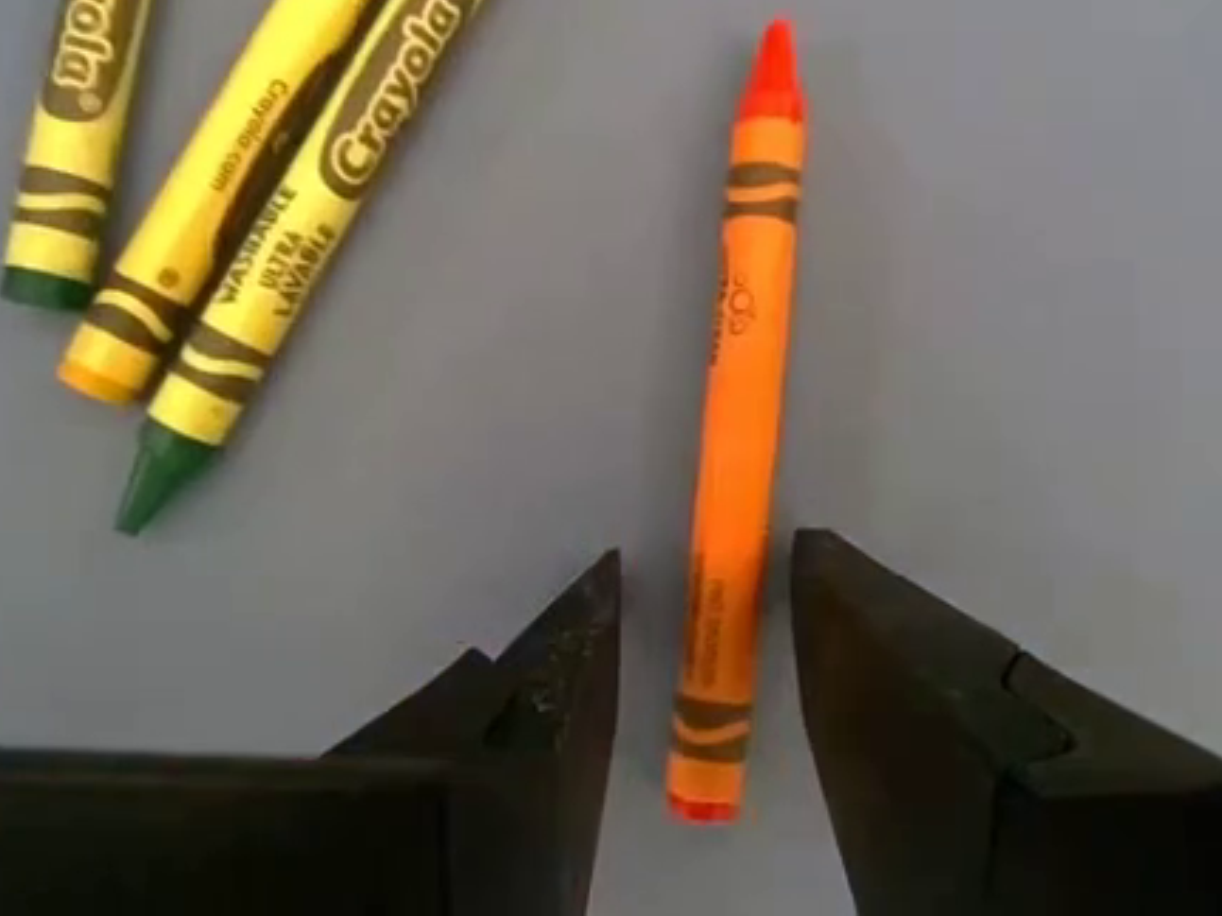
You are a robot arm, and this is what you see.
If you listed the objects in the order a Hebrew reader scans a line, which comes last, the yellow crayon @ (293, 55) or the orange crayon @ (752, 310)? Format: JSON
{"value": "the yellow crayon"}
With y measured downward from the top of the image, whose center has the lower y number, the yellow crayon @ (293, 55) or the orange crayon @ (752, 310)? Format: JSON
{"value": "the yellow crayon"}
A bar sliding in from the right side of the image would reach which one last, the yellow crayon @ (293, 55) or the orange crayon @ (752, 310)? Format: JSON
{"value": "the yellow crayon"}
